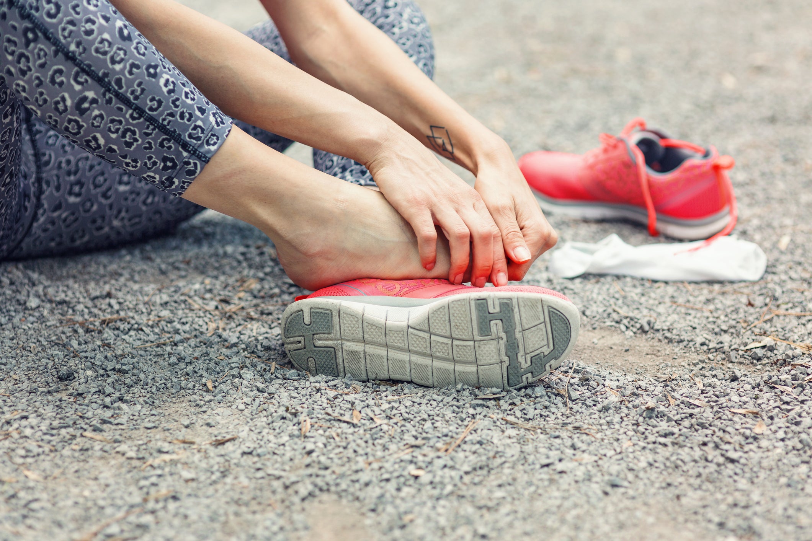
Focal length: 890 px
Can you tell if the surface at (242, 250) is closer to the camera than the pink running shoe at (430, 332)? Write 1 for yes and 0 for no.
0
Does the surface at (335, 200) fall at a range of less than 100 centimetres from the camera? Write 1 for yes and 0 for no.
1
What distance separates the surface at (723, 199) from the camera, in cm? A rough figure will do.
111 centimetres
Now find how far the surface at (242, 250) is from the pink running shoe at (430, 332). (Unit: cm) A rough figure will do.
39 centimetres
